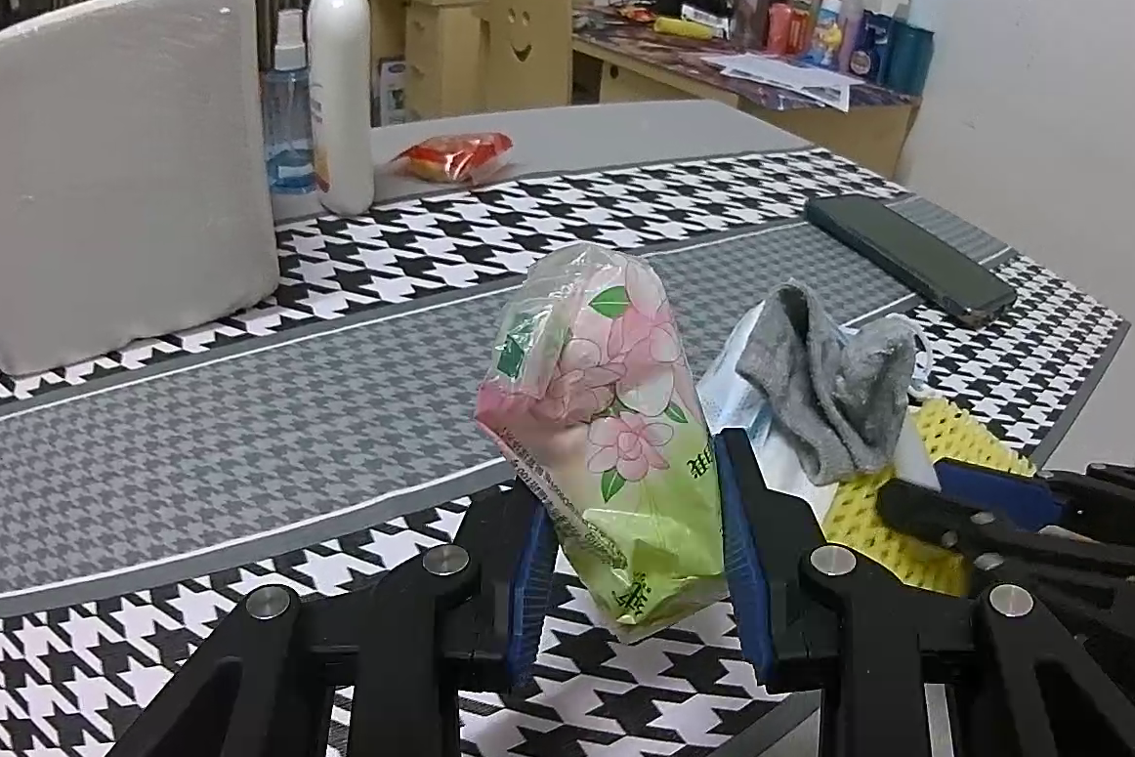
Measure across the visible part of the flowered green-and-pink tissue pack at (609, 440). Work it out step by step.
Actual span ~ 3.4 cm
Endpoints: (516, 469), (701, 413)
Span in the image = sqrt((701 - 516)**2 + (469 - 413)**2) = 193 px
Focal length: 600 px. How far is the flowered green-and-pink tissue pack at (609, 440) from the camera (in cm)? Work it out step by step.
Depth = focal length * actual span / span in the image = 600 * 3.4 / 193 = 10.6 cm
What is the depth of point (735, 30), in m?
1.256
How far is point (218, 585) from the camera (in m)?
0.141
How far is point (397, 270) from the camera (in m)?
0.311
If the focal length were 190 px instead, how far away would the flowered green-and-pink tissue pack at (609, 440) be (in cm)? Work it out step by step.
Depth = focal length * actual span / span in the image = 190 * 3.4 / 193 = 3.3 cm
